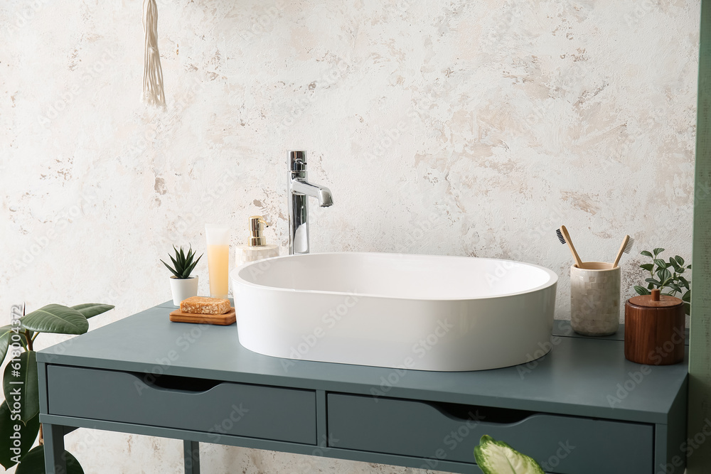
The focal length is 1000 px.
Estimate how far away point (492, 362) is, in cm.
150.8
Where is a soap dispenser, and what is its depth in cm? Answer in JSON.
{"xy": [255, 244], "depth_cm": 190.8}
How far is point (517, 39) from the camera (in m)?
1.80
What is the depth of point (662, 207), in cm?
175.0
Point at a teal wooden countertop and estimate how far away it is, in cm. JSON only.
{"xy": [515, 386], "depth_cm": 145.0}
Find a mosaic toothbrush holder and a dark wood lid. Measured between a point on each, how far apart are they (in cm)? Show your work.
Mosaic toothbrush holder: at (595, 298), depth ≈ 166.5 cm
Dark wood lid: at (655, 300), depth ≈ 154.8 cm
Offset in the image plane ≈ 6.6 cm
Depth offset = 166.5 − 154.8 = 11.7 cm
Total distance = √(offset in the image plane² + depth offset²) = √(6.6² + 11.7²) = 13.4 cm
